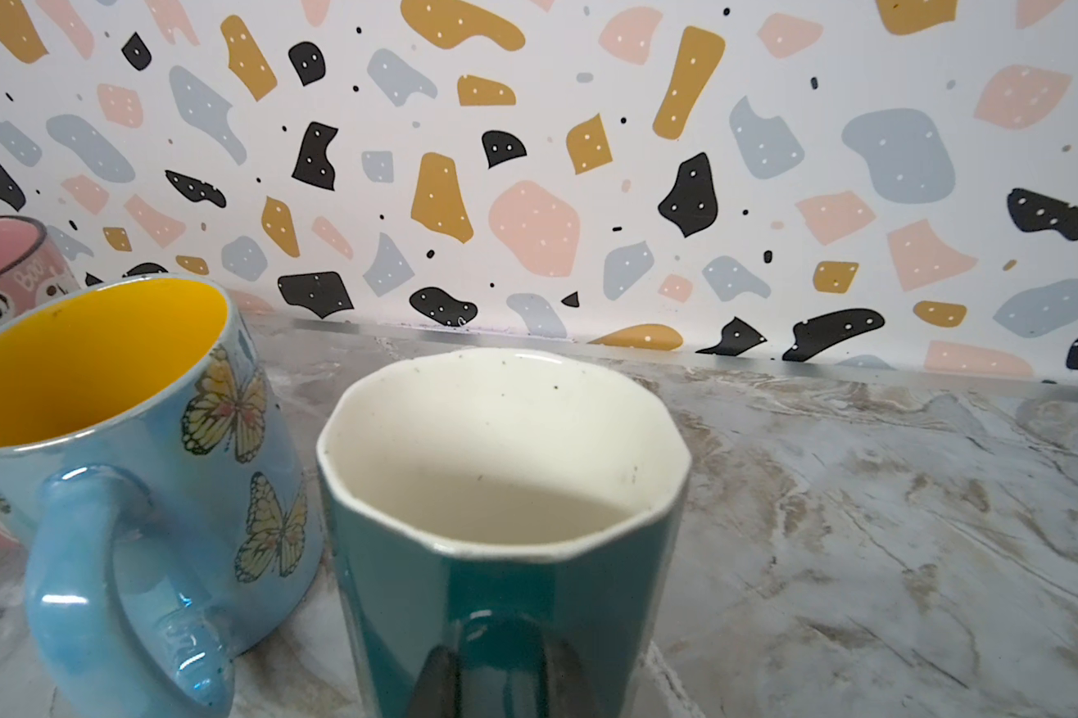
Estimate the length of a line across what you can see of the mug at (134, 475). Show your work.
Actual size ≈ 12.9 cm
Endpoints: (45, 307), (232, 658)
Apparent size = √((232 - 45)² + (658 - 307)²) = 398 px
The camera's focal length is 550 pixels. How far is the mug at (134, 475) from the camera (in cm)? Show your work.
Distance = focal length × actual size / apparent size = 550 × 12.9 / 398 = 17.8 cm
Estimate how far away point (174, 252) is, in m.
0.422
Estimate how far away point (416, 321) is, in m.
0.408
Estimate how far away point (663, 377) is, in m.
0.318
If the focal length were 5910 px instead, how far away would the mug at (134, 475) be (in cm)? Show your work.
Distance = focal length × actual size / apparent size = 5910 × 12.9 / 398 = 191.6 cm
